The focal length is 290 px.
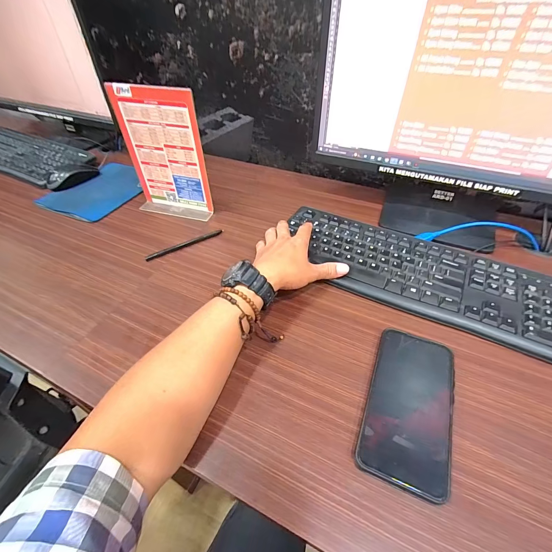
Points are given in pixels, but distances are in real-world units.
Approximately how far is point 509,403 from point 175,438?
33.8 centimetres

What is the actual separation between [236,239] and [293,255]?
171mm

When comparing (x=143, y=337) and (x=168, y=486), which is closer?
(x=143, y=337)

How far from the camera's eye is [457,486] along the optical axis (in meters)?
0.26

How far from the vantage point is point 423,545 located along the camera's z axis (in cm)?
23.0

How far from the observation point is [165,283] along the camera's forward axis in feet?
1.44

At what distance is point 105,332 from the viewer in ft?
1.23

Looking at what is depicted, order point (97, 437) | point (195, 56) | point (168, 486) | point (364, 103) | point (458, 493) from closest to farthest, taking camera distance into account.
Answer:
point (97, 437) < point (458, 493) < point (364, 103) < point (195, 56) < point (168, 486)

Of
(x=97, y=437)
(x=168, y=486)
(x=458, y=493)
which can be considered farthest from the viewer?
(x=168, y=486)

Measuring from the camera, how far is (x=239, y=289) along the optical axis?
12.79 inches

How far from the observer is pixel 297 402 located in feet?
1.02

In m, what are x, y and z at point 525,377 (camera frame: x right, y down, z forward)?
(0.281, 0.114, 0.326)

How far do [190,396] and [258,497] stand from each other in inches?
4.21

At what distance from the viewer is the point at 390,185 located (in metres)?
0.65

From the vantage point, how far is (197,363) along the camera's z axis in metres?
0.27

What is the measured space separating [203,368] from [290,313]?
155 millimetres

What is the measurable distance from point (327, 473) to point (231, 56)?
29.89 inches

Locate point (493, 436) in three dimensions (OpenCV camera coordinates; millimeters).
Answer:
(214, 158, 285)

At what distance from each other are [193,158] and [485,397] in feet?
1.75

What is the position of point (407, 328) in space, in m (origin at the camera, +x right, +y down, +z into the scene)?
(0.172, 0.068, 0.377)

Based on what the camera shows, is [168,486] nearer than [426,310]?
No

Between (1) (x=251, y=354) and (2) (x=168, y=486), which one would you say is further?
(2) (x=168, y=486)

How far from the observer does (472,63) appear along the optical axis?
0.39 m
